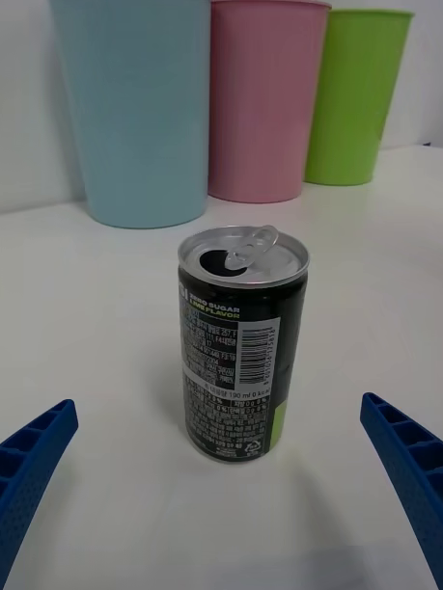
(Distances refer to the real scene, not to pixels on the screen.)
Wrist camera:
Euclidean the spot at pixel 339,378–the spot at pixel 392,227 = 28.8 centimetres.
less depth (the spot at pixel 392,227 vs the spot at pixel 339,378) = The spot at pixel 339,378.
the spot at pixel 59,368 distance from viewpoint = 24.4 centimetres.
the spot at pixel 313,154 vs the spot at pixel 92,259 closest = The spot at pixel 92,259.
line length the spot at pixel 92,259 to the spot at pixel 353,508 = 31.0 centimetres.
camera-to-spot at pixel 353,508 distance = 16.3 centimetres.
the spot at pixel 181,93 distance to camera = 38.1 centimetres.
